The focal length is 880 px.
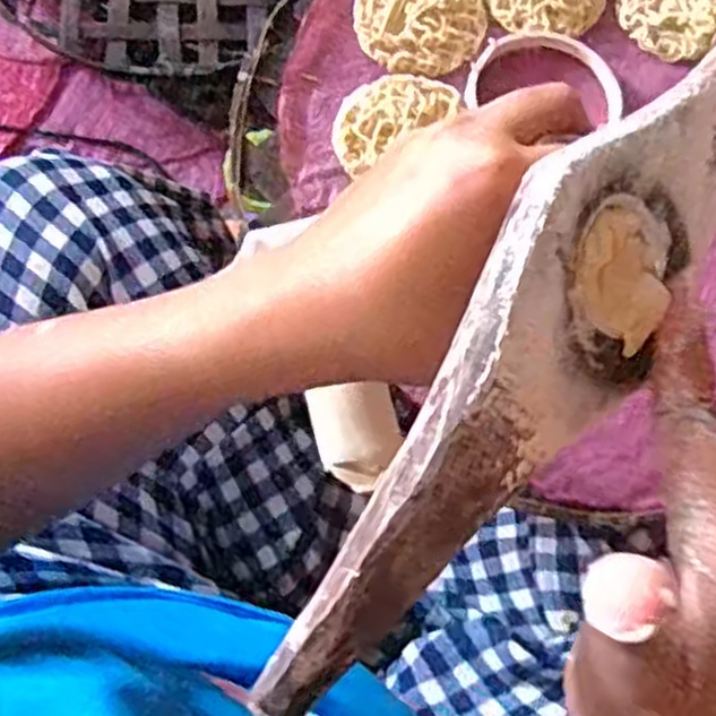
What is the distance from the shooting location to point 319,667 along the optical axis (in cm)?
19.8

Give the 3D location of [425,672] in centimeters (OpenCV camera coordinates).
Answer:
(3.5, 16.1, 49.0)

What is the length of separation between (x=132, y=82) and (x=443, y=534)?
1.945 feet

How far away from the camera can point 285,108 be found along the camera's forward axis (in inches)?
19.12

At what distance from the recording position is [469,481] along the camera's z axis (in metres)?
0.217

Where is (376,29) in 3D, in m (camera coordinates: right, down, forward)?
(0.011, -0.191, 0.493)

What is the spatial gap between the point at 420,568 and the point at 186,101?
1.858 ft

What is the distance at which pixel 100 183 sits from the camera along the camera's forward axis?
49.9 centimetres

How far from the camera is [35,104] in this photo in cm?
71.1

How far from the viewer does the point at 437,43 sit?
0.495 metres

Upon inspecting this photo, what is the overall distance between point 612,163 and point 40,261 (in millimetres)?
323

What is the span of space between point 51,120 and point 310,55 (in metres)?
0.318

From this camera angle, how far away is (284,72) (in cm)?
48.7

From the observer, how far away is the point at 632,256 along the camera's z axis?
0.253 m

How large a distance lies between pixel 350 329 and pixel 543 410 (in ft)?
0.192

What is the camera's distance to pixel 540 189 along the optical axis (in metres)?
0.225

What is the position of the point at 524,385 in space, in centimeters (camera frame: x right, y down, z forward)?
(4.1, 0.6, 22.5)

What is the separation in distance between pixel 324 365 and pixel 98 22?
54.9cm
